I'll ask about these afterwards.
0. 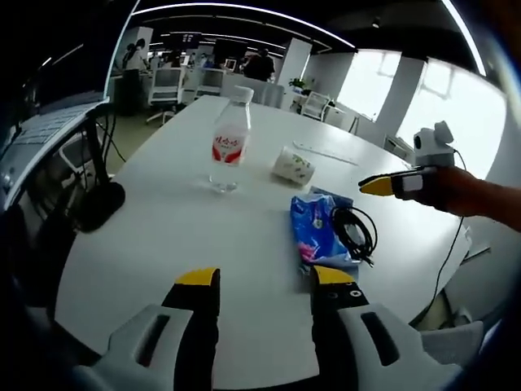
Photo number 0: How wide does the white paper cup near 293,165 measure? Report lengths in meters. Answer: 0.056 m
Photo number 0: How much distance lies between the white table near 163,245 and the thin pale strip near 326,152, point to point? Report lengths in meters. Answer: 0.583 m
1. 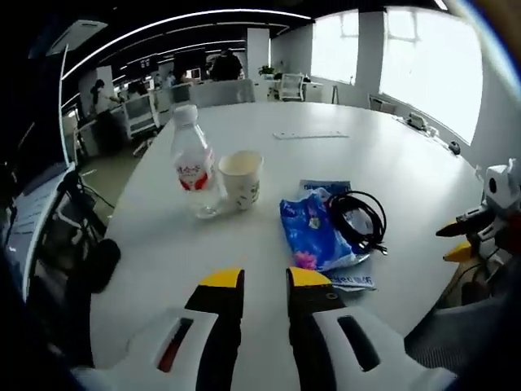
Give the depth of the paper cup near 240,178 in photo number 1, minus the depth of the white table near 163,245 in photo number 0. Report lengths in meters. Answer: 0.048 m
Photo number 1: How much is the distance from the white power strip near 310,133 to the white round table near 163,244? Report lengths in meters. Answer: 0.535 m
